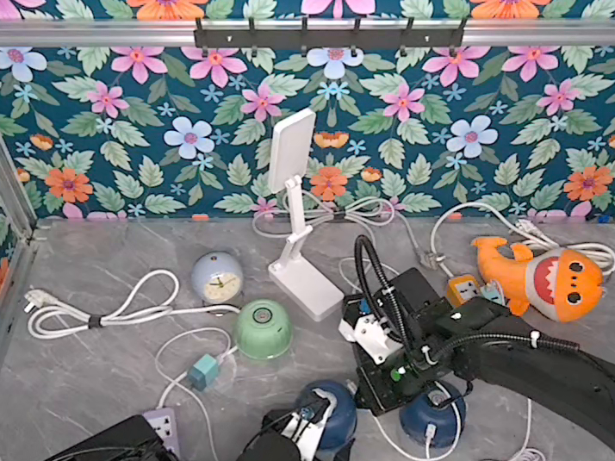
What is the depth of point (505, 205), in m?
1.241
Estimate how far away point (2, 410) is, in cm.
97.2
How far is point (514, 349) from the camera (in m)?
0.599
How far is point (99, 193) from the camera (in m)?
1.217
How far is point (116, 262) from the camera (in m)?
1.164
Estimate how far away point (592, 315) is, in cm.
105.8
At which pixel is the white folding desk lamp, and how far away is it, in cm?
(291, 140), 86.7 cm
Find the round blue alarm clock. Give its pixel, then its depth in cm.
(217, 277), 104.2 cm
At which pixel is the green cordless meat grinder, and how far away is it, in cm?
(264, 327), 94.5 cm
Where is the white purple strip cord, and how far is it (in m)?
(153, 295), 1.116 m
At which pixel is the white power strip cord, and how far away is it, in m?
(530, 233), 1.179 m
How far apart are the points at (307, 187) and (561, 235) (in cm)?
49.5
